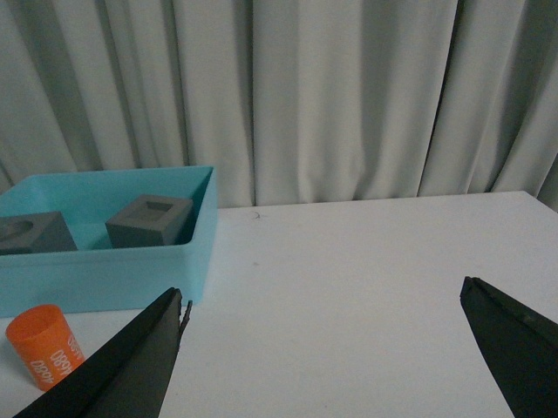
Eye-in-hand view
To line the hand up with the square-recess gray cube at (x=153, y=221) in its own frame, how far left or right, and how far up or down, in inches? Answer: Left 7.3 in; down 7.2 in
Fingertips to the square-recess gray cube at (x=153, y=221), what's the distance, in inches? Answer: 16.8 in
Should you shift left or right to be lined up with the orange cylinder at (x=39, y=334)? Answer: Left
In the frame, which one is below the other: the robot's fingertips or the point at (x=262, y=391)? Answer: The point at (x=262, y=391)
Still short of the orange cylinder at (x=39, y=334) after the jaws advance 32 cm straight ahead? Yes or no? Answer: No
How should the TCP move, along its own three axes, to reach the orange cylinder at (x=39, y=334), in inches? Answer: Left 9.3 in; down 7.7 in; forward 5.8 in
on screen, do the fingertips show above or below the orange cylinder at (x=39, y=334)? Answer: Above
